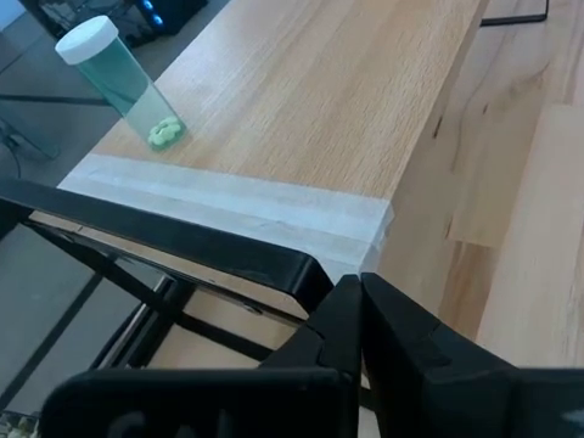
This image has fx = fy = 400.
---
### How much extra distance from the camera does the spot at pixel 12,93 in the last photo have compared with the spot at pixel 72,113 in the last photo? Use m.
0.561 m

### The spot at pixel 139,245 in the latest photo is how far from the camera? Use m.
0.145 m

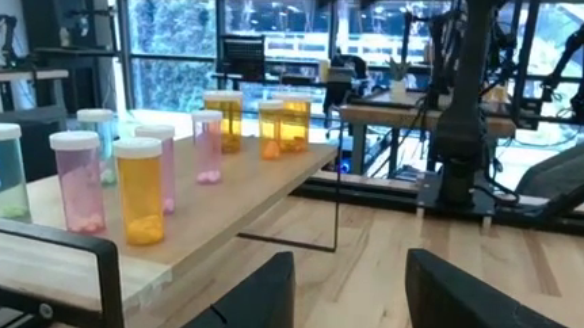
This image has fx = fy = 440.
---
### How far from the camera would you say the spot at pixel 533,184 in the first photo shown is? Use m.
0.279 m

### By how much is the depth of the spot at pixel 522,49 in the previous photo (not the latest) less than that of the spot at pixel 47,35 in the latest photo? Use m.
3.459 m

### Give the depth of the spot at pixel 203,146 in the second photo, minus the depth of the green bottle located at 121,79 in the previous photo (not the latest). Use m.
0.195 m

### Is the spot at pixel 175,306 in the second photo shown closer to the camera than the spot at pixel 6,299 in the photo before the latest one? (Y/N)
Y

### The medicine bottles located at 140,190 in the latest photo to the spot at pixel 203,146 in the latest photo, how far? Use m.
0.131 m

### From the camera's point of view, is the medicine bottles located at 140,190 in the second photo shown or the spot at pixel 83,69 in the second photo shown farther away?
The spot at pixel 83,69 in the second photo shown

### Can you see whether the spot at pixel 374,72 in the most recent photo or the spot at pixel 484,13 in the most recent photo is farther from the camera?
The spot at pixel 374,72 in the most recent photo

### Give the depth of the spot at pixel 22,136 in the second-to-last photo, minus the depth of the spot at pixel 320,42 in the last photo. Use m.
-1.347 m

